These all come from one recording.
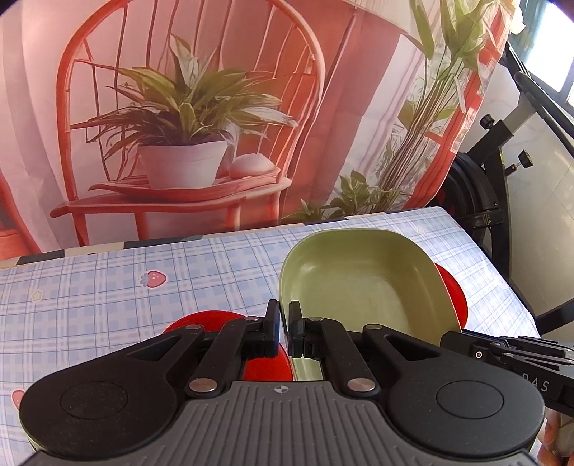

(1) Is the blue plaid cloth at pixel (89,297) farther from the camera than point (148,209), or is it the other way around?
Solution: point (148,209)
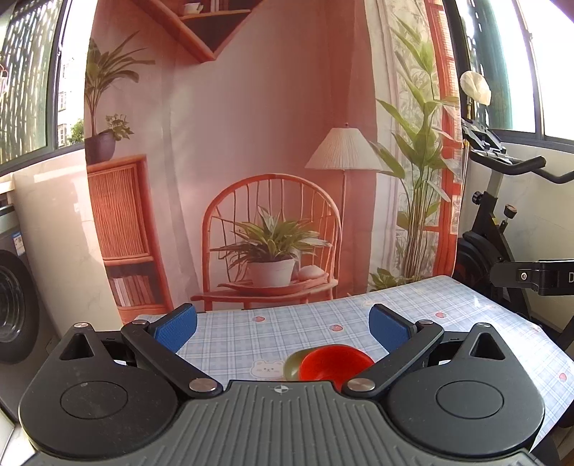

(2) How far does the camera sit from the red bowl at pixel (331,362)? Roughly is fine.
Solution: approx. 0.39 metres
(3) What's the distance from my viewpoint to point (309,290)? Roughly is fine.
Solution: approx. 0.84 metres
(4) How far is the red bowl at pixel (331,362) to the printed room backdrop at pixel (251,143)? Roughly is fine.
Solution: approx. 0.55 metres
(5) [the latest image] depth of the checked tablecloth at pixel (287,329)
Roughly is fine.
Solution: approx. 0.57 metres
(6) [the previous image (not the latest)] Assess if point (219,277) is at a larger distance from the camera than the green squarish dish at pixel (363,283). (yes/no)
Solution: yes
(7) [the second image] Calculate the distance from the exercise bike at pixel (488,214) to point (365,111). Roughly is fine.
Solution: approx. 0.63 metres
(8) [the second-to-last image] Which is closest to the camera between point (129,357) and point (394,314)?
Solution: point (129,357)
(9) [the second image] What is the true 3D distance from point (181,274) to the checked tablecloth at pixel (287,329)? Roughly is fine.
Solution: approx. 0.36 metres
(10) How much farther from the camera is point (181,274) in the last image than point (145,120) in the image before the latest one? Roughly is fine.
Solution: 0.44 metres
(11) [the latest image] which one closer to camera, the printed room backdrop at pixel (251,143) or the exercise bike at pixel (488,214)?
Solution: the printed room backdrop
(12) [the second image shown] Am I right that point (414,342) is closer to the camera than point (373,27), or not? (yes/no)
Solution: yes
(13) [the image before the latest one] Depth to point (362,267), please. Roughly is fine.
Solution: approx. 0.21 metres
